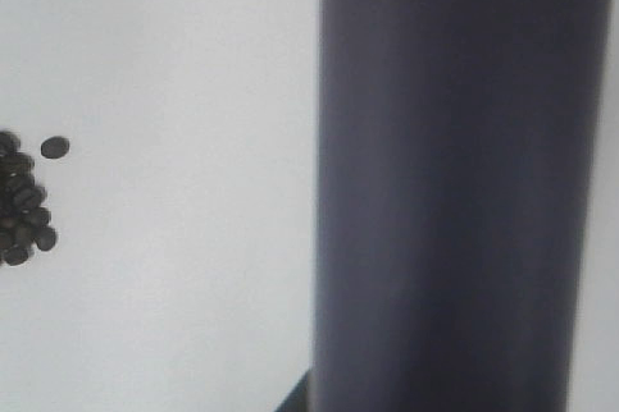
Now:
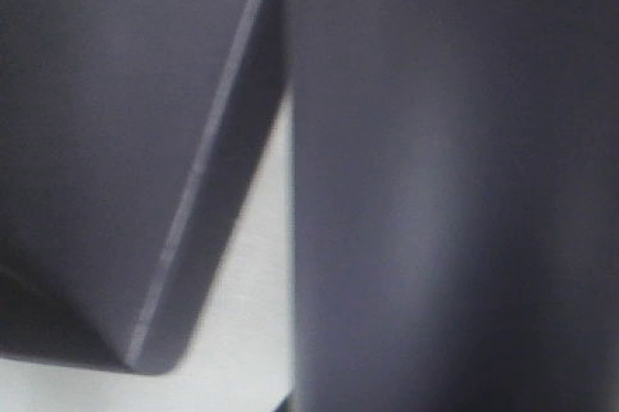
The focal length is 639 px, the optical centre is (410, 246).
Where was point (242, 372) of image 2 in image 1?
out of view
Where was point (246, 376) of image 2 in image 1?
out of view
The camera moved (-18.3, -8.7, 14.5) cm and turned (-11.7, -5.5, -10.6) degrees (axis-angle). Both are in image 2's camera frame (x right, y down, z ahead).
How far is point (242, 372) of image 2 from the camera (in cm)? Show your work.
Match in image 1: out of view, so can't triangulate
Estimated depth ≈ 14.3 cm
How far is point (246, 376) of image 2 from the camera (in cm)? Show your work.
Match in image 1: out of view, so can't triangulate
Estimated depth ≈ 14.3 cm
